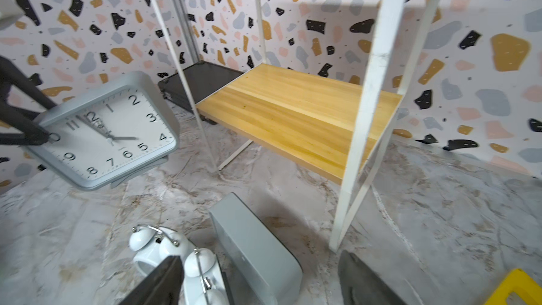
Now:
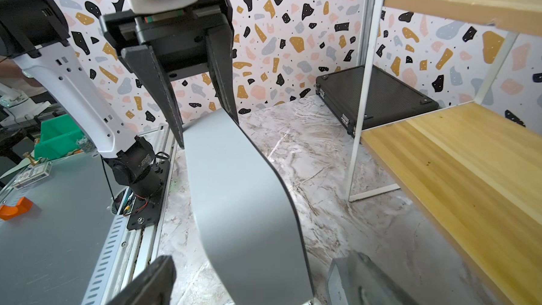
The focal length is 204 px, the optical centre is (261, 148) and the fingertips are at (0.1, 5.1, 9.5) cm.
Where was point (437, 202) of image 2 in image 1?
[253, 127]
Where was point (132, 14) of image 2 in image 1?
out of view
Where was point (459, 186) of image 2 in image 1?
[263, 112]
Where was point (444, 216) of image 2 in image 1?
[259, 132]
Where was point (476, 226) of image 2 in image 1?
[275, 129]
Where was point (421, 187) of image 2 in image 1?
[244, 122]
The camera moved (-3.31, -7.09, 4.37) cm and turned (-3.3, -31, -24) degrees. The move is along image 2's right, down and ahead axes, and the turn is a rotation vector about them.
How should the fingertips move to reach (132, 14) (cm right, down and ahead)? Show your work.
Same point in image 1: out of view, so can't triangulate
Estimated depth ≈ 14.9 cm
Right of the camera ≈ -9.4 cm
Down from the camera ≈ -9.1 cm
Offset = (right, down, depth) − fingertips = (-9.4, -9.1, 14.9) − (0.1, 5.1, 9.5) = (-9.5, -14.2, 5.4) cm
Would the fingertips close on that exact spot? no
